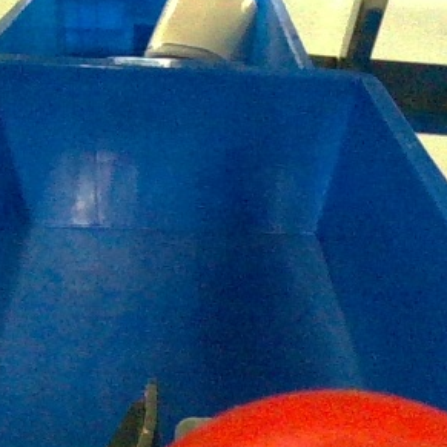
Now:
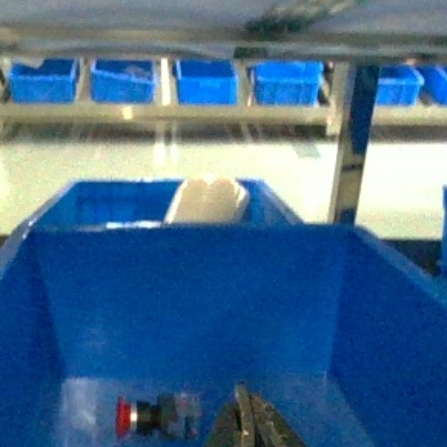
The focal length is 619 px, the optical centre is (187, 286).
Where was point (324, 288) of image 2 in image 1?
[320, 143]
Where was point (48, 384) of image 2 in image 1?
[12, 230]
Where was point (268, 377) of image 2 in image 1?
[249, 233]
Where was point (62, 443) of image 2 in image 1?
[21, 304]
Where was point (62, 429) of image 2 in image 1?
[23, 286]
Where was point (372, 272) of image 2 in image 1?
[373, 139]
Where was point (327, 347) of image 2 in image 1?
[316, 207]
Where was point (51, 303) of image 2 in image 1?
[13, 143]
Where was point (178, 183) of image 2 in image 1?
out of view
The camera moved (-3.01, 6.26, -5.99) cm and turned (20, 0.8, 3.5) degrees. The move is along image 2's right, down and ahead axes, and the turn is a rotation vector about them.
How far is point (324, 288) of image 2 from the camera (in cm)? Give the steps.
Match in image 1: (320, 143)
Lens distortion: small
Without the rotation = (320, 143) rotated by (-20, -0.8, -3.5) degrees = (306, 354)
Shift in y = 354 - 288 = 66 px
Pixels from centre = 354 - 286 = 68 px
Depth = (focal length × move down - pixels from centre × move ahead) / shift = (619 × 6.26 - 68 × (-5.99)) / 66 = (3874.94 - (-407.32)) / 66 = 4282.26 / 66 = 64.9 cm
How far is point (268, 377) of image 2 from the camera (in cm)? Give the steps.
Match in image 1: (249, 233)
Lens distortion: small
Without the rotation = (249, 233) rotated by (-20, -0.8, -3.5) degrees = (245, 449)
Shift in y = 449 - 377 = 72 px
Pixels from centre = 449 - 286 = 163 px
Depth = (focal length × move down - pixels from centre × move ahead) / shift = (619 × 6.26 - 163 × (-5.99)) / 72 = (3874.94 - (-976.37)) / 72 = 4851.31 / 72 = 67.4 cm
